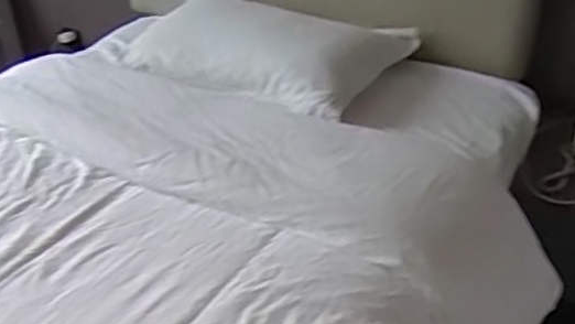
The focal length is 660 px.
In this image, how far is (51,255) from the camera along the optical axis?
1192mm

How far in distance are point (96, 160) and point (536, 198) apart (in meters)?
0.95

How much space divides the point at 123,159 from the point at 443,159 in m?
0.67

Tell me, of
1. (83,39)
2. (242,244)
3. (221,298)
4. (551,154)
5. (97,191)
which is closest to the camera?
(221,298)

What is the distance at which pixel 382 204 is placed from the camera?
1213 millimetres

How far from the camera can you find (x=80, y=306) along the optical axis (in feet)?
3.57

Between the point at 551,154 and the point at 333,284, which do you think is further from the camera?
the point at 551,154

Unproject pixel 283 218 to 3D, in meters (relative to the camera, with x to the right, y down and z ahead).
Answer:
(-0.007, 0.105, 1.225)

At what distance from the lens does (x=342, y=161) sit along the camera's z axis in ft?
4.39

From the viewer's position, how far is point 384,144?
1.44 meters

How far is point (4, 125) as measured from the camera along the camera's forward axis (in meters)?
1.52

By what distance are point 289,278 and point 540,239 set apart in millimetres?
647

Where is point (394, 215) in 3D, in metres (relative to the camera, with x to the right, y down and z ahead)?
(0.192, 0.096, 1.188)

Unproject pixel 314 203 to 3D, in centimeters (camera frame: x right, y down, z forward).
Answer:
(5.1, 7.8, 124.6)

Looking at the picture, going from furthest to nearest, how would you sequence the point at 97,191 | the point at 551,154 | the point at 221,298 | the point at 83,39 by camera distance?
the point at 83,39, the point at 551,154, the point at 97,191, the point at 221,298

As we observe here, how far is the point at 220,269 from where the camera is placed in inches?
45.66

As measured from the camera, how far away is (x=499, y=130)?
1.62m

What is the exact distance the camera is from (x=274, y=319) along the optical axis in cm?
103.6

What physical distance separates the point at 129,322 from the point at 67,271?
174mm

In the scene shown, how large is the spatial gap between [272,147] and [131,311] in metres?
0.49

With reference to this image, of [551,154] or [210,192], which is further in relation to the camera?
[551,154]

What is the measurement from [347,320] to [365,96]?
2.446 ft

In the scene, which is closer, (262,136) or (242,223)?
(242,223)
